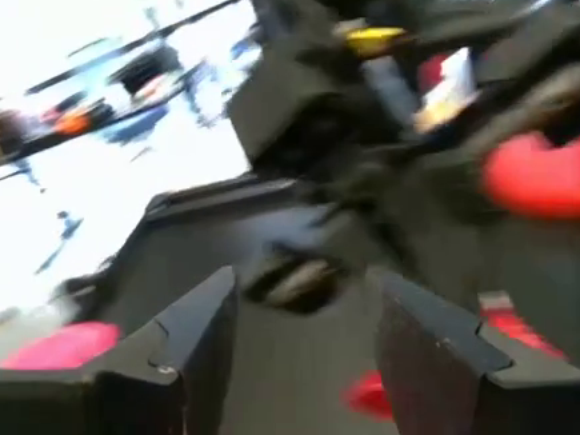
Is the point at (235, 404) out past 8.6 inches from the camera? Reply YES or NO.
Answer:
YES
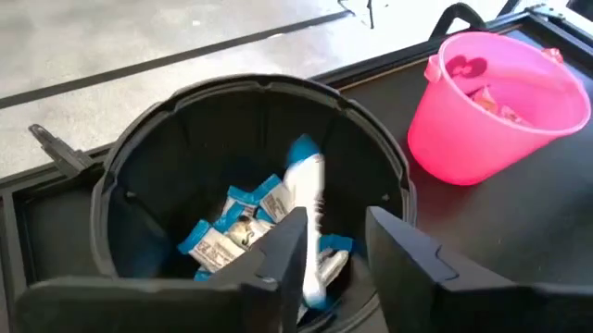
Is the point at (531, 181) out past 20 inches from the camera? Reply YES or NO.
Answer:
NO
